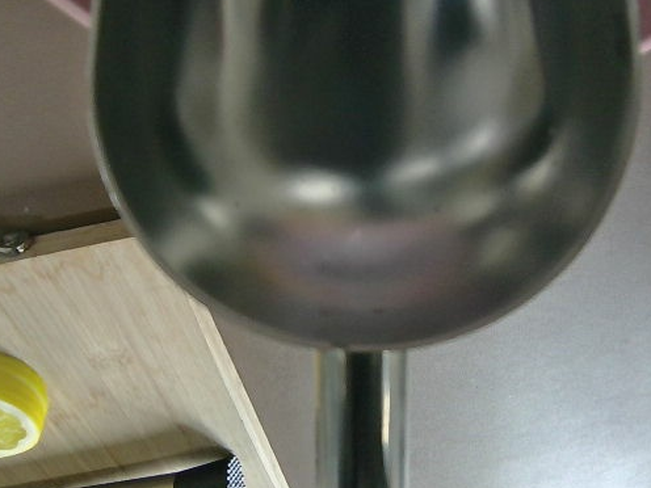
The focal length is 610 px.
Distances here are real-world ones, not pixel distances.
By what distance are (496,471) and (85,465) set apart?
27.4 centimetres

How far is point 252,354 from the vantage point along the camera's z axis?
0.332 metres

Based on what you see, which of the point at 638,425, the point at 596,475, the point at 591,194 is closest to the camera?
the point at 591,194

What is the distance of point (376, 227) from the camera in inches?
4.91

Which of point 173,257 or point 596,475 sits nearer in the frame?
point 173,257

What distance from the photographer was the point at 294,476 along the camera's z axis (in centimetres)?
41.6

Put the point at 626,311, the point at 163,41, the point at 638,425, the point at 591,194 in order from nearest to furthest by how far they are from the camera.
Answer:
the point at 163,41
the point at 591,194
the point at 626,311
the point at 638,425

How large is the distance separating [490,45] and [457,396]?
0.295 metres

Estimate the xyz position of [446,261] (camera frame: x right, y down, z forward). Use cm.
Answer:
(2.5, 0.4, 12.9)

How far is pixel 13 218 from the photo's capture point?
0.856 feet

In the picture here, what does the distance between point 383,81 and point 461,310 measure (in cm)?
5.1

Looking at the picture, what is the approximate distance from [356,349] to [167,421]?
0.266m

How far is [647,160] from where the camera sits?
0.271 meters

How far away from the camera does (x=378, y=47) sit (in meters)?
0.111

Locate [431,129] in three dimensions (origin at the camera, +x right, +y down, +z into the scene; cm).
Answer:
(2.0, -2.2, 11.7)

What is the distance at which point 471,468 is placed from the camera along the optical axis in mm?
429

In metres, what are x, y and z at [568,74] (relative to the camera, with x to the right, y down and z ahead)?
(0.045, -0.032, 0.114)

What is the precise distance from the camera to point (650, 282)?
0.322 meters

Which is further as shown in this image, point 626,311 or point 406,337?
point 626,311

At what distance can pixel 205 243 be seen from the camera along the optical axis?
0.396ft

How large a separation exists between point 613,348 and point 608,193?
0.789 feet

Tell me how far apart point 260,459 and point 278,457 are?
28 mm
